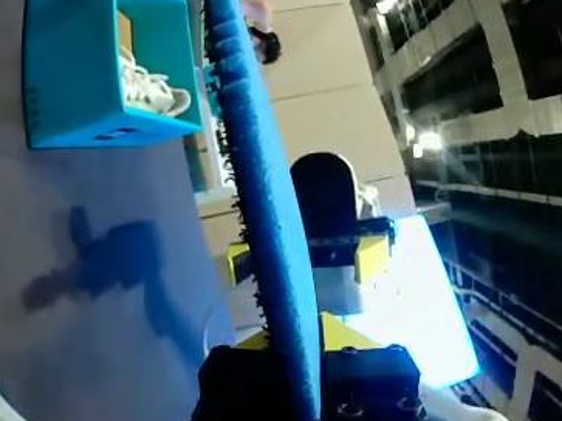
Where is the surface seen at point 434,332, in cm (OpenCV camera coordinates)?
(80.6, 67.1, 154.2)

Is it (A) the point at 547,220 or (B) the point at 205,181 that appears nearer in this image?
(B) the point at 205,181

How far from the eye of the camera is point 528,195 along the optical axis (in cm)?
383.3

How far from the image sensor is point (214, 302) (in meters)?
0.941

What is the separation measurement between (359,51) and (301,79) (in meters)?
0.564

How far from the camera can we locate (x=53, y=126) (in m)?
0.286

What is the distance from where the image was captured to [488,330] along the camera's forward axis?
16.451ft

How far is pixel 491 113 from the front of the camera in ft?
13.135

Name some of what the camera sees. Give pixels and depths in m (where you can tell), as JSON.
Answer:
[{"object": "shoe", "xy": [146, 90], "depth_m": 0.440}, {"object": "insole", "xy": [263, 198]}]

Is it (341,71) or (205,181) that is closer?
(205,181)

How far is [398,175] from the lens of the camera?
2.237 metres

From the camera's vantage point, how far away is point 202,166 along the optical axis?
80.44 inches

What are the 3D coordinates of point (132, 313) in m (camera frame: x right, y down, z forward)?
(-0.239, 0.165, 0.467)

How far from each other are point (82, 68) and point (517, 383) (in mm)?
7017

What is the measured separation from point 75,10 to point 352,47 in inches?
100.77

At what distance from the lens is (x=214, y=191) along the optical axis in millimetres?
1771

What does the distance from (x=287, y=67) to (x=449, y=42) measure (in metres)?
3.559

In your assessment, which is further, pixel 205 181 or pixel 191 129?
pixel 205 181
